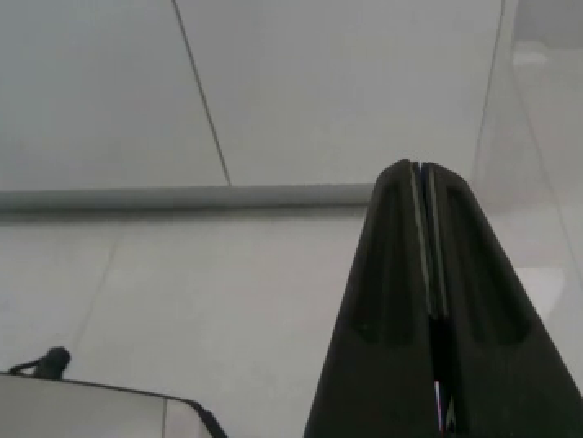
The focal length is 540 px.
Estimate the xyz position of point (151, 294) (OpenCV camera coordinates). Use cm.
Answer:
(-20.8, 11.5, 87.3)

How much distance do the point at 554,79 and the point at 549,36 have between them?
15.4cm

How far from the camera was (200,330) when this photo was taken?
0.82 metres

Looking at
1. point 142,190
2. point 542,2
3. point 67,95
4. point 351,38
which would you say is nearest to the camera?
point 351,38

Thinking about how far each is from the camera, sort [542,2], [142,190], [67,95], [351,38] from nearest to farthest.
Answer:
[351,38]
[67,95]
[142,190]
[542,2]

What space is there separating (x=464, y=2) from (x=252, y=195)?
0.47m

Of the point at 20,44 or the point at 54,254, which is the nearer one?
the point at 20,44

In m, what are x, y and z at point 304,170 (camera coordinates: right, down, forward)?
(0.023, -0.072, 0.816)

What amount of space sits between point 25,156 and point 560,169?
0.89 meters

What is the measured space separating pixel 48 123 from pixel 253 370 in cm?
44.4

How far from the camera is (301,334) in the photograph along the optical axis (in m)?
0.79

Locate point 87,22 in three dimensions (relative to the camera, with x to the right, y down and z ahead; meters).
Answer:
(-0.235, -0.232, 0.668)

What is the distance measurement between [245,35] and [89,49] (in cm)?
19.7

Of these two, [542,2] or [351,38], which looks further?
[542,2]

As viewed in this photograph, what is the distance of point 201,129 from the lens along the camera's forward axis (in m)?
0.78

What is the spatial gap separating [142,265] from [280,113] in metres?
0.35

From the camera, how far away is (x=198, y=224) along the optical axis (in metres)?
0.95

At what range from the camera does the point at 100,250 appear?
0.95 m

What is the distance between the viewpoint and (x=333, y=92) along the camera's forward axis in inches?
27.51

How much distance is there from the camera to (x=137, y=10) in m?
0.65

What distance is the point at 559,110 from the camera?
1027mm

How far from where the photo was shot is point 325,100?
71.0cm

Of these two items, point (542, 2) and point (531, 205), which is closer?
point (531, 205)
